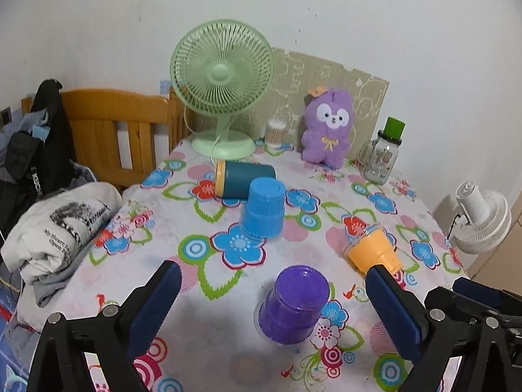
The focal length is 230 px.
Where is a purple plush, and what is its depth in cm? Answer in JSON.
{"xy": [328, 131], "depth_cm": 57.9}
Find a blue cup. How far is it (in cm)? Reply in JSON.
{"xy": [263, 213], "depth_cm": 32.9}
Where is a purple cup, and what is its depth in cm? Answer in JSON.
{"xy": [294, 309], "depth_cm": 18.6}
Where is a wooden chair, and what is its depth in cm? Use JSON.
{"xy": [117, 131], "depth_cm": 66.7}
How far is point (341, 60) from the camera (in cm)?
55.3
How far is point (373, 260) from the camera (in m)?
0.295
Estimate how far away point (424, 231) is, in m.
0.459
